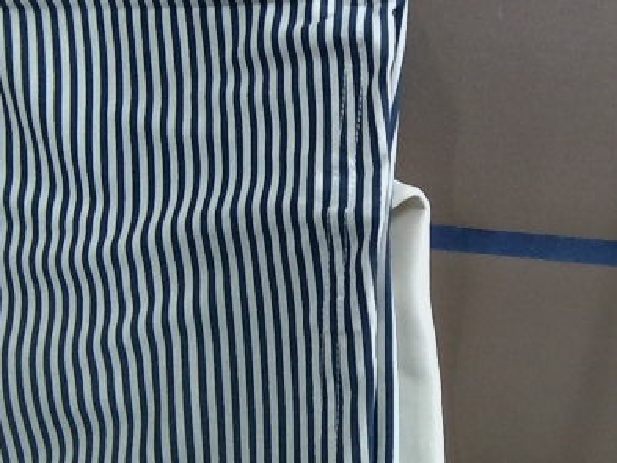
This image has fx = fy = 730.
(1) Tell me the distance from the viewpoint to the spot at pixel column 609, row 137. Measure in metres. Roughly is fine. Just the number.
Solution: 0.27
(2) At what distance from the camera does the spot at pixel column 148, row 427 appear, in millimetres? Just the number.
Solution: 291
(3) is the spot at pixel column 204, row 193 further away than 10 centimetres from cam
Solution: yes
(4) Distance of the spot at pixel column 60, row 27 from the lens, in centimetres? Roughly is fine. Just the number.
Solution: 30
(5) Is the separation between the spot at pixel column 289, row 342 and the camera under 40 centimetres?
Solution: yes
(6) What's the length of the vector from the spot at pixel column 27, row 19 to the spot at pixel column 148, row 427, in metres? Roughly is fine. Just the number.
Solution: 0.17
